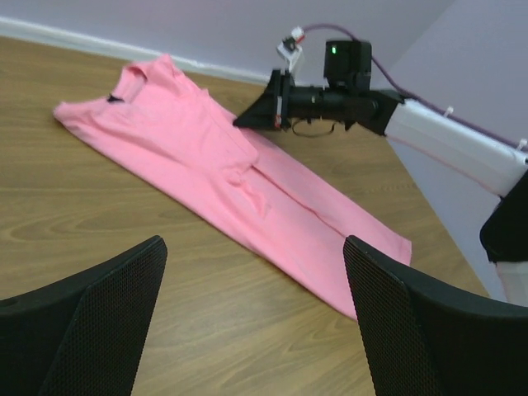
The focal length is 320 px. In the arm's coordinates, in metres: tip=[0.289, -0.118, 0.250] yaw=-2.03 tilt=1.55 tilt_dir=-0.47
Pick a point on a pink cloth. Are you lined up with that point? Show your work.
Pink cloth: pixel (167, 134)
Spot straight below the gripper: (135, 352)
Error right in the picture: about -0.027 m (measured parallel to the ground, though from here the point appears right of the landing spot)
Error up in the picture: about 0.310 m
Picture right, in the arm's axes = (cos(yaw), sin(yaw)) = (cos(-2.03), sin(-2.03)) = (-0.443, -0.896)
Picture up, in the arm's axes = (-sin(yaw), cos(yaw)) = (0.896, -0.443)
Move = error right * picture right + error up * picture up = -0.027 * (-0.443, -0.896) + 0.310 * (0.896, -0.443) = (0.290, -0.113) m
New position = tip + move = (0.289, -0.118) + (0.290, -0.113) = (0.579, -0.231) m
Length of the move = sqrt(0.290^2 + (-0.113)^2) = 0.311 m
Lined up (within 0.02 m)? 0.311 >= 0.02, so no
